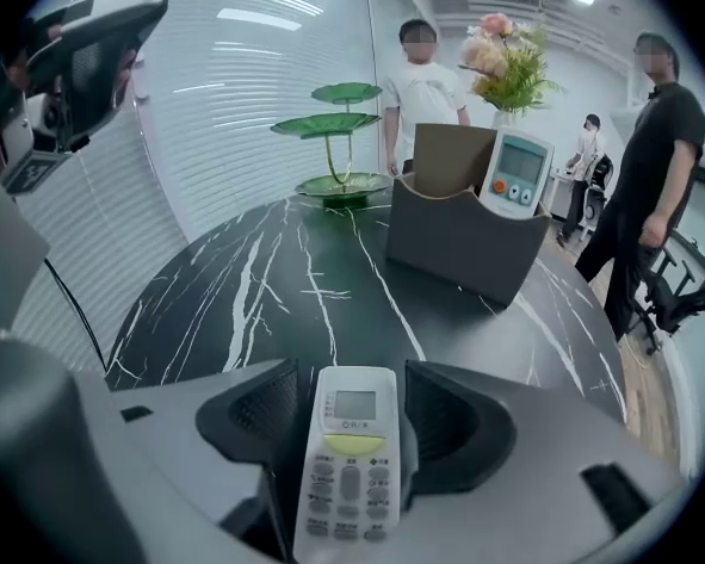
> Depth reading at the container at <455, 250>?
I'd say 17.6 centimeters.
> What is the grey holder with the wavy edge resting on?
The grey holder is on the dark table with white veins.
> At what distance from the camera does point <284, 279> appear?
Estimated at 22.3 centimeters.
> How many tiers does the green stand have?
The green stand has three tiers.
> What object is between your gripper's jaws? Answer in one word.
Remote
